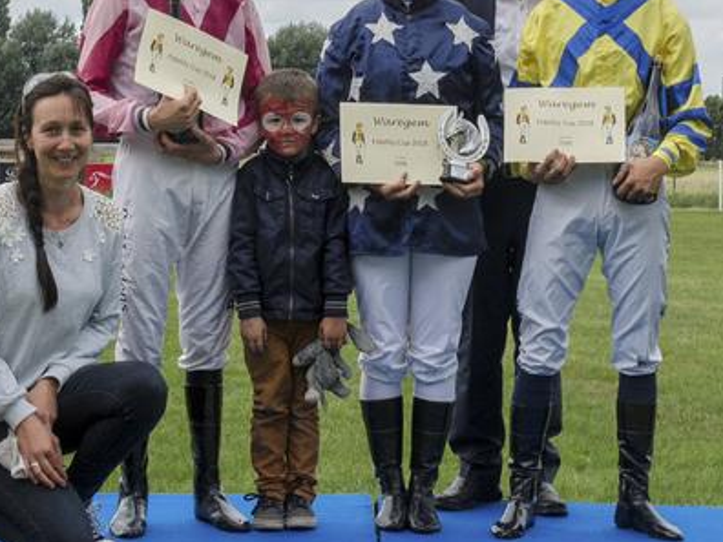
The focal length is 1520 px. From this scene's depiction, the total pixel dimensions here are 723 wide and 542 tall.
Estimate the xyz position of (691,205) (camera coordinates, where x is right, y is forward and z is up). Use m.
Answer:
(7.76, 36.78, 1.54)

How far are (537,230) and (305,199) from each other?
32.8 inches

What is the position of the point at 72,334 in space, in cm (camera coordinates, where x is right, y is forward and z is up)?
(-91, 472, -20)

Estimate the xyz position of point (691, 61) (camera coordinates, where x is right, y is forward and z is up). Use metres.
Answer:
(1.12, 5.34, 0.72)

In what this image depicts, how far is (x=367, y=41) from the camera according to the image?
17.1 ft

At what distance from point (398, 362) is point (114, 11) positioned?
157cm

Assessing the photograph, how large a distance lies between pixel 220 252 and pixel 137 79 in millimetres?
689

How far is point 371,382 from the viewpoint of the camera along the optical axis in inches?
208

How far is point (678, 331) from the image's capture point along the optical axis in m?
14.5

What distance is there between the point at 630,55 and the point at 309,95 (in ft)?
3.65

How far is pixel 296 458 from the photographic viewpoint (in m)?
5.32

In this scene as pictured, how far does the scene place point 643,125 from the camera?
5351 mm

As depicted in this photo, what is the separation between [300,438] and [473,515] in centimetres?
73

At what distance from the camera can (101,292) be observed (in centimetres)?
477

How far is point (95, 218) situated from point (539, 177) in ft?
4.93

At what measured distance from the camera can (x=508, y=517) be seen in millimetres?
5183

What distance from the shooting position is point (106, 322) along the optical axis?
485 centimetres

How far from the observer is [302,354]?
517cm
